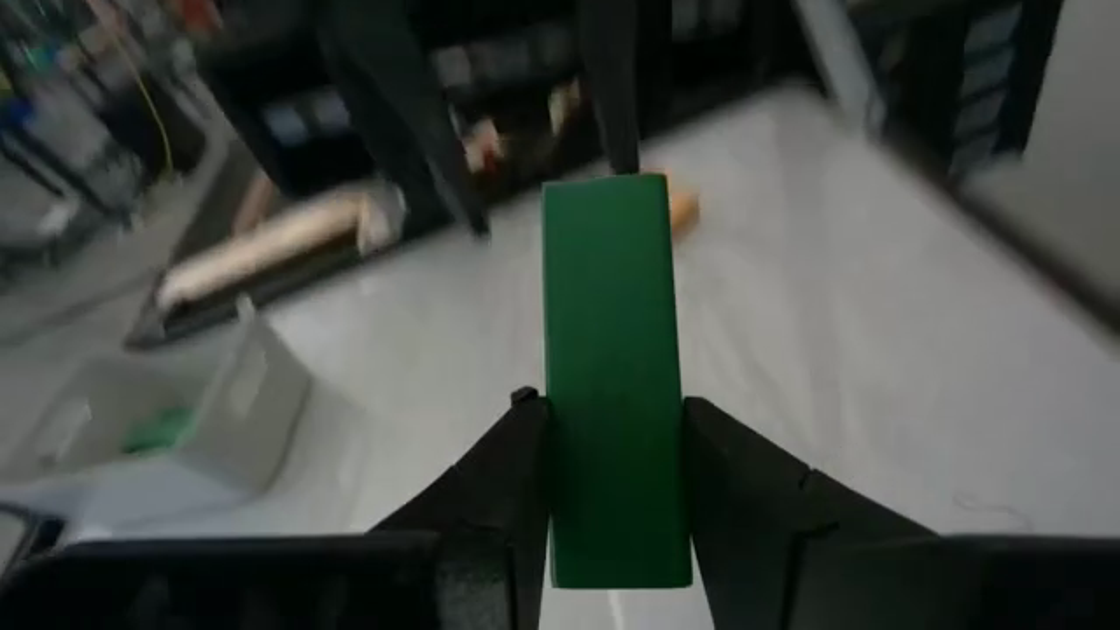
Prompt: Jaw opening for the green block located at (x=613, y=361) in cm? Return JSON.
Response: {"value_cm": 2.3}

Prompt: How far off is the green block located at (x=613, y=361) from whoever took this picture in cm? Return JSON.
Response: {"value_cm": 10.1}

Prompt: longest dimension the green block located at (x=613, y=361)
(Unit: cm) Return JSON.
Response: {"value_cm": 7.3}

